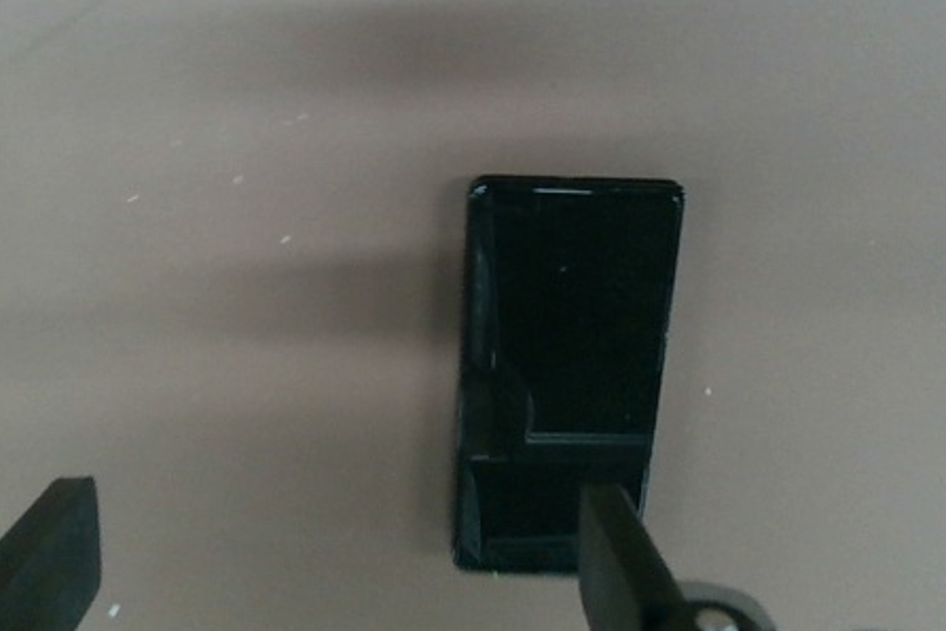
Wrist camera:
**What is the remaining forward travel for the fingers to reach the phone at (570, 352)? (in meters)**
0.119 meters

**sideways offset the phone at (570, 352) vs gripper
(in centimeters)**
right: 7.0 centimeters

